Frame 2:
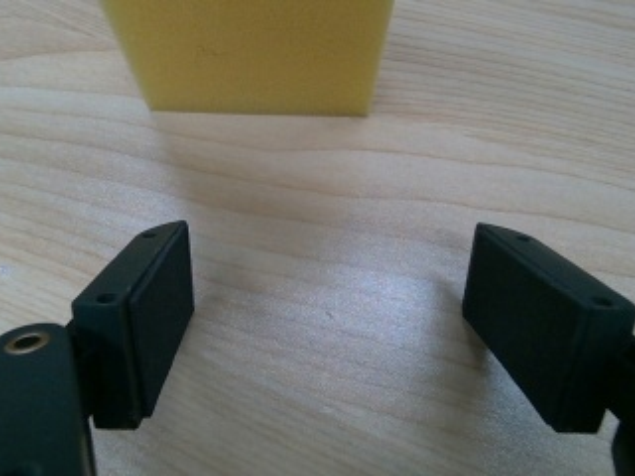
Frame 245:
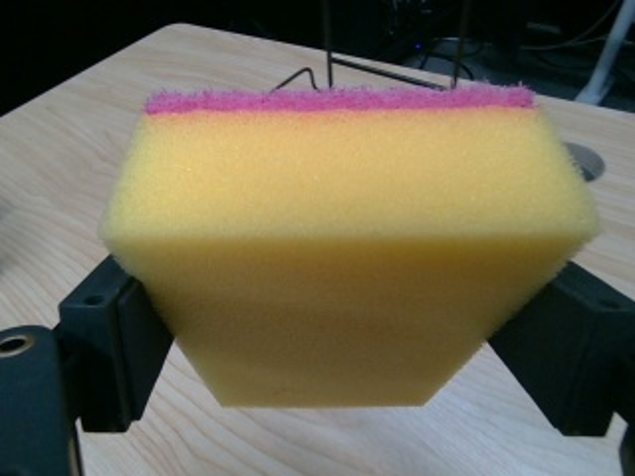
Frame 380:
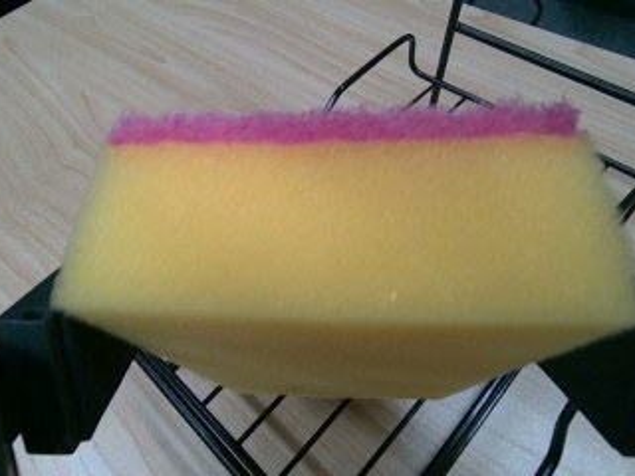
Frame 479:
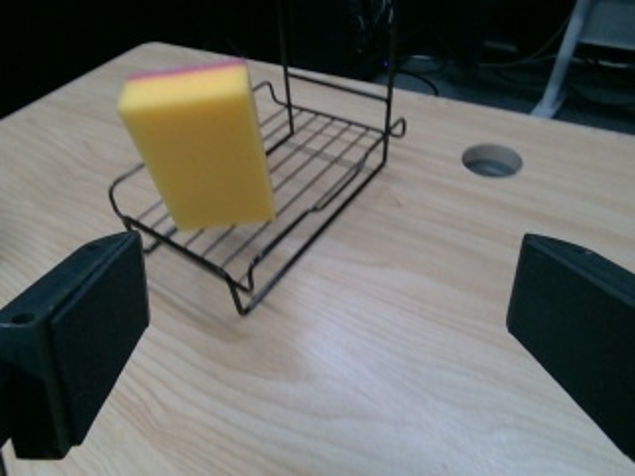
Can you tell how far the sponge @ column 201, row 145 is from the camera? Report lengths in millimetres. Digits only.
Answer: 240
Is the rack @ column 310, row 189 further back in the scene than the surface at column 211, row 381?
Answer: yep
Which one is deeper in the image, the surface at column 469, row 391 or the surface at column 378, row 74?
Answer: surface at column 378, row 74
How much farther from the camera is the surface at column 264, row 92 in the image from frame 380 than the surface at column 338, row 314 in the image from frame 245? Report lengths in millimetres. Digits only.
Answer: 215
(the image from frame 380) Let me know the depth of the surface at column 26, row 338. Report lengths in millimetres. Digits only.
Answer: 62
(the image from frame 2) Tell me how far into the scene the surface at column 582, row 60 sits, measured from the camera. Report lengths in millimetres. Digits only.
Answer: 154
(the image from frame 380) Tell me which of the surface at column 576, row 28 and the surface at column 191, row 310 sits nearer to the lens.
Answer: surface at column 191, row 310
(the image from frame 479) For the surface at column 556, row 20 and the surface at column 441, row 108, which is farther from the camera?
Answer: surface at column 556, row 20
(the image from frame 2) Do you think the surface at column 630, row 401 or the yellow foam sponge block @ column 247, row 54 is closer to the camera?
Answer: surface at column 630, row 401
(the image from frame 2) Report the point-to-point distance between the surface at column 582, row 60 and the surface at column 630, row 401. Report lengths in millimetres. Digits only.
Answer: 132
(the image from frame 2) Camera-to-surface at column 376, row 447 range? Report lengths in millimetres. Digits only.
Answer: 91
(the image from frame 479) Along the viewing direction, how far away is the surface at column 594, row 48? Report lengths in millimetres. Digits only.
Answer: 1705
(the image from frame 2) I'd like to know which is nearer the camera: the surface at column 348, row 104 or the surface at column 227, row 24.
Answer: surface at column 227, row 24
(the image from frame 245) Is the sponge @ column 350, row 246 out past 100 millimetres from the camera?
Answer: nope
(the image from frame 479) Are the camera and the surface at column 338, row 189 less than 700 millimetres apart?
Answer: yep
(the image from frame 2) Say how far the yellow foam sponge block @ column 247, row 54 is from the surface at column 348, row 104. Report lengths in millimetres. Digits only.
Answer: 34
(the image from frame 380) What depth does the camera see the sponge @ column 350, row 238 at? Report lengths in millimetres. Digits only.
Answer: 48
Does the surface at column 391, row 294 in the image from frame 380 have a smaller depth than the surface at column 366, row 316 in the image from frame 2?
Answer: yep
